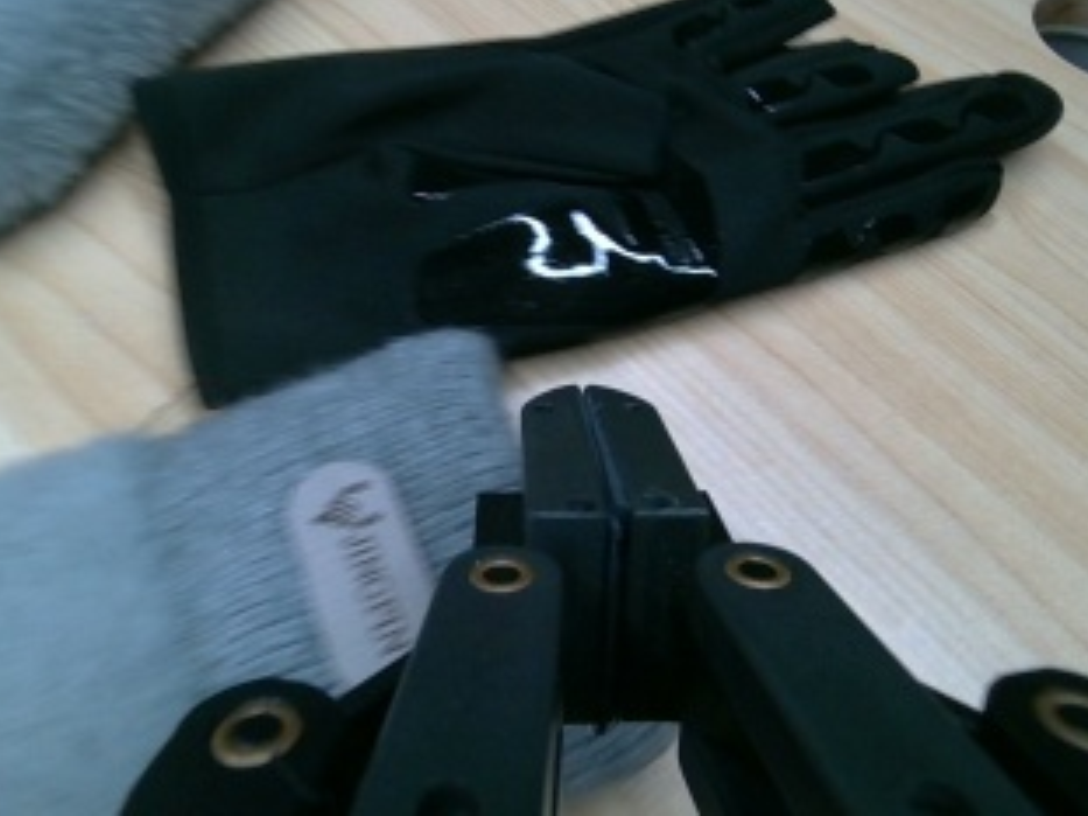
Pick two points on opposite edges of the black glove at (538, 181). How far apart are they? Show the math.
True span ≈ 22.0 cm
Edges: (176, 243), (1059, 94)
Span in pixels = √((1059 - 176)² + (243 - 94)²) = 895 px
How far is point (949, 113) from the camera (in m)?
0.19
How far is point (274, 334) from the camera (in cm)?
15.3
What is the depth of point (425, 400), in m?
0.14
